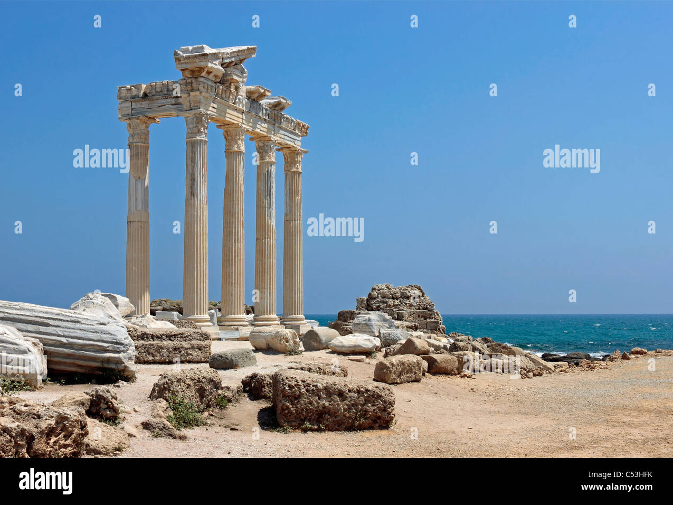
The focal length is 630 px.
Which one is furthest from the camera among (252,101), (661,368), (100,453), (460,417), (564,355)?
(564,355)

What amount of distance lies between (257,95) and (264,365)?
12.5 m

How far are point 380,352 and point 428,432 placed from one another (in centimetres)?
881

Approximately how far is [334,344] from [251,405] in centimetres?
733

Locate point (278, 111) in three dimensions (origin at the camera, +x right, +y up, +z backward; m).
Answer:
(-2.27, 5.56, -24.87)

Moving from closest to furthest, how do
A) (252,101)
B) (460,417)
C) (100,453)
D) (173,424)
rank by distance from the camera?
(100,453)
(173,424)
(460,417)
(252,101)

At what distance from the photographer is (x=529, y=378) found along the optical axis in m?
17.0

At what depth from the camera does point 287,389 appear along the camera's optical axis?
9351 mm

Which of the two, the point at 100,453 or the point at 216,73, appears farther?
the point at 216,73

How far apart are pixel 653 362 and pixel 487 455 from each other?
48.7 ft

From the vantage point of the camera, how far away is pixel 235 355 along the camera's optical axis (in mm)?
13466

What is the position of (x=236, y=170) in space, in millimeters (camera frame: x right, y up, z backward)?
(-3491, 2871, -22089)

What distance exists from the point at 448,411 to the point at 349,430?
287 centimetres

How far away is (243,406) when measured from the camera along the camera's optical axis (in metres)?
10.2

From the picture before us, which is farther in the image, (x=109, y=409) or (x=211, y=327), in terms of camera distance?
(x=211, y=327)

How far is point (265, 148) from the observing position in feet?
78.7

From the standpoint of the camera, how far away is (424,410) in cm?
1138

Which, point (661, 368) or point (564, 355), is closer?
point (661, 368)

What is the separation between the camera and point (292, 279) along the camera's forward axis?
25623 mm

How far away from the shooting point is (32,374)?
30.4 feet

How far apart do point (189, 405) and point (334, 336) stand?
9.93 m

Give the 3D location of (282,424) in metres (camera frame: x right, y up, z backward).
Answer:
(-0.79, -2.52, -9.25)
